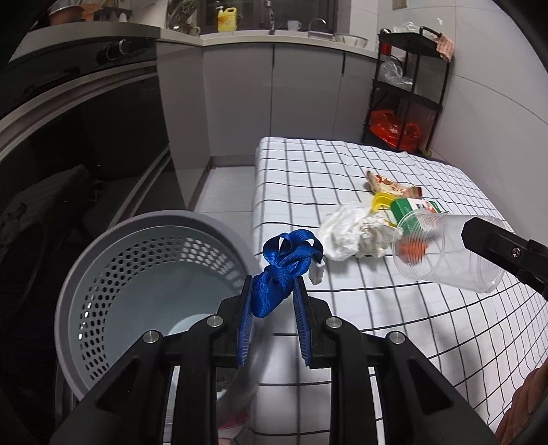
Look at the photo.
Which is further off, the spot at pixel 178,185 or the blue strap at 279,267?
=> It's the spot at pixel 178,185.
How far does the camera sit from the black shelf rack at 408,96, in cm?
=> It's about 57.8 cm away.
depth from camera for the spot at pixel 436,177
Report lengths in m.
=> About 0.421 m.
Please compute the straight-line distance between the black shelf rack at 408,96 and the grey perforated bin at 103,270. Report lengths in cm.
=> About 102.7 cm apart.
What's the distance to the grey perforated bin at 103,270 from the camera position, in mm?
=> Roughly 220 mm.
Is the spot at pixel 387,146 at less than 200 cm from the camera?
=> Yes.
